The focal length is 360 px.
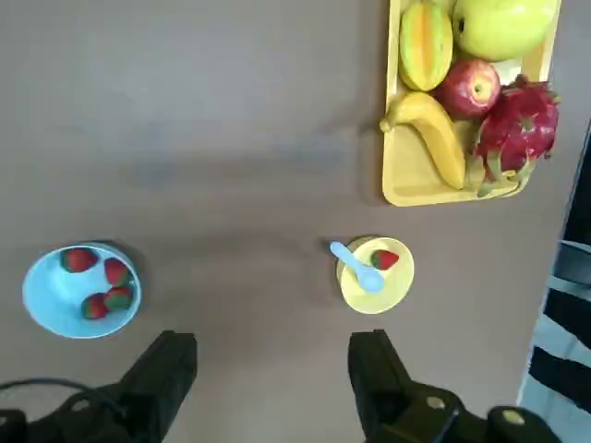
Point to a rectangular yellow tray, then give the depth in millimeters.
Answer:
(407, 194), 527 millimeters

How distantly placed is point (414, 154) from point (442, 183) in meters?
0.071

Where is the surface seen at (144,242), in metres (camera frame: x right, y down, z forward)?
(-0.199, 0.022, 0.460)

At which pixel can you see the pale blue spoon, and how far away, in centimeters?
(359, 268), 51.3 centimeters

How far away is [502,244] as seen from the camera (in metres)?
0.633

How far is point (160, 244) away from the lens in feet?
1.530

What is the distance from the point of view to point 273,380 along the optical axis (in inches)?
22.74

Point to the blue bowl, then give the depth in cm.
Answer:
(55, 305), 42.7 cm

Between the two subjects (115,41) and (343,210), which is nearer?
(115,41)

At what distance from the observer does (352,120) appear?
0.494 metres

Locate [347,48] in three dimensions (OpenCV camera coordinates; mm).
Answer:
(65, -232, 465)

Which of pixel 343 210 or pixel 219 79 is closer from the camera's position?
pixel 219 79

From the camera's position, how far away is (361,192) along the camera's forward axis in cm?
52.8

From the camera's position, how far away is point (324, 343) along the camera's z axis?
1.918 feet

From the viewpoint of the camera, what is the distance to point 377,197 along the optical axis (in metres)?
0.538

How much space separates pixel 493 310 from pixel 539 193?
231mm

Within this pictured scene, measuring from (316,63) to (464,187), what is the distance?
284mm

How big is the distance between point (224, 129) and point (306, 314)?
30.1 cm

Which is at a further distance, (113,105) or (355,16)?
(355,16)

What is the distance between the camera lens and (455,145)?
0.500 meters

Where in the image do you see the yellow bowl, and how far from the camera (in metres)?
(379, 296), 0.550 metres
